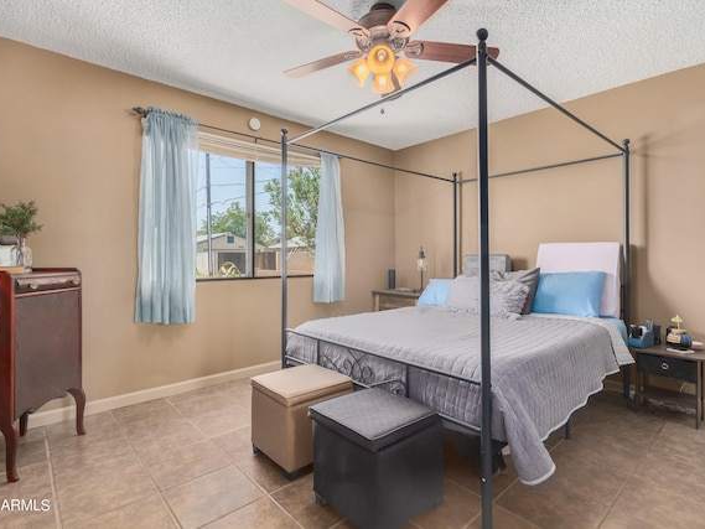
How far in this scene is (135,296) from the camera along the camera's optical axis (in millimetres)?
2985

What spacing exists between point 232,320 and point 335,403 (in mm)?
2065

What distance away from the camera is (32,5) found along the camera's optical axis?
2158 mm

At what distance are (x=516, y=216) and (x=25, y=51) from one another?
162 inches

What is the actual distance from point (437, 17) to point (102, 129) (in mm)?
2501

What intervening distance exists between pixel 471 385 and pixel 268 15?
2325 millimetres

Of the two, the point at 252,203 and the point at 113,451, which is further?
the point at 252,203

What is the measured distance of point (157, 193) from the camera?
2991mm

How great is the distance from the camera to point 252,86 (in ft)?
10.3

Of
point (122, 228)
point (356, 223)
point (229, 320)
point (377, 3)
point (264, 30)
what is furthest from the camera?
point (356, 223)

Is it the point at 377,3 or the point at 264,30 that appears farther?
the point at 264,30

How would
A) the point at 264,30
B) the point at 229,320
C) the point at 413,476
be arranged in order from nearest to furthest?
the point at 413,476, the point at 264,30, the point at 229,320

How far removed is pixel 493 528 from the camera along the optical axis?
1538mm

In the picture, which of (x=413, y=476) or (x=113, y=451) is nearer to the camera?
(x=413, y=476)

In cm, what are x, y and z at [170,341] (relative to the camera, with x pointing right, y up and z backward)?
(-152, -64, -315)

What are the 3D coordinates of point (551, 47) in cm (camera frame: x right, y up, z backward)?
(134, 145, -248)

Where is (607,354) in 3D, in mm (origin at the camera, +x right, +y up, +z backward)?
(1674, -592, -2419)

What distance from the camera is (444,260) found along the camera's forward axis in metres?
4.37

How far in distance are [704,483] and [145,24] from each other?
396 cm

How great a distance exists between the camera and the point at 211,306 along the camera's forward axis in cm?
338

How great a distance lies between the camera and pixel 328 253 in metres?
4.06

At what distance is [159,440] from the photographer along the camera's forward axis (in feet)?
7.79

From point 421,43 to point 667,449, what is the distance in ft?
8.82
